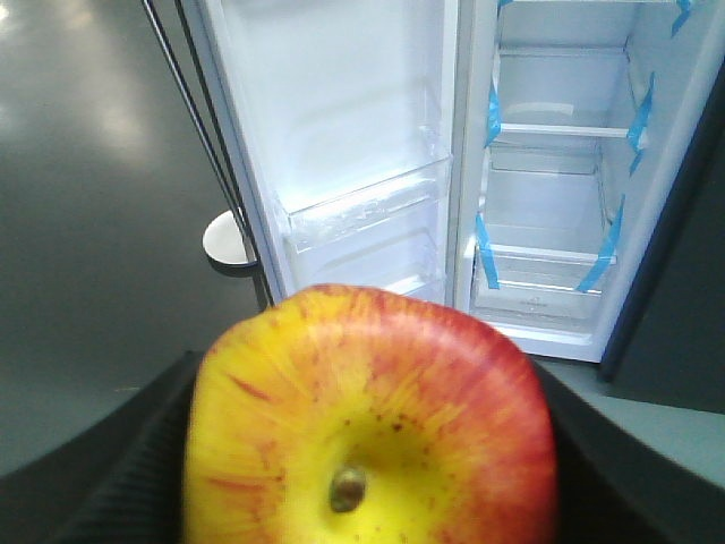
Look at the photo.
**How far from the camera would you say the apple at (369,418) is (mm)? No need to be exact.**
88 millimetres

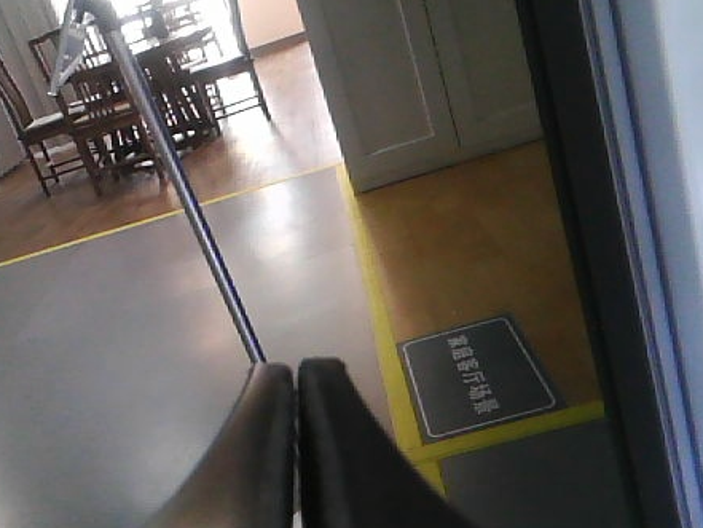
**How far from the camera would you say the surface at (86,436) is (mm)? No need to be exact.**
2196 millimetres

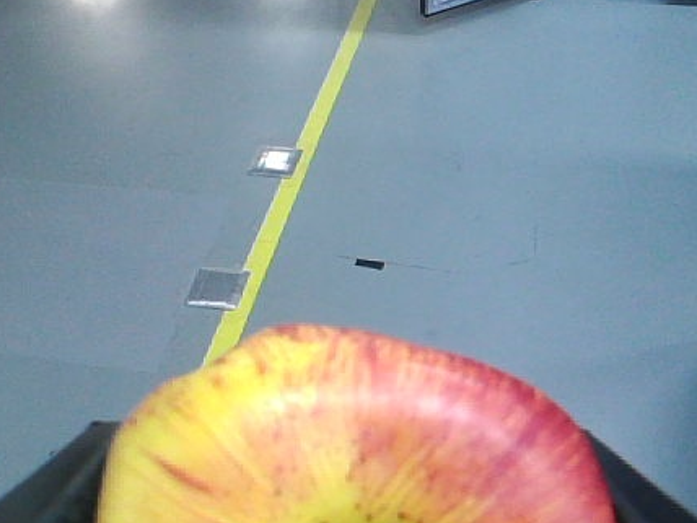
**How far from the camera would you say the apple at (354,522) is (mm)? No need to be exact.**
90 millimetres

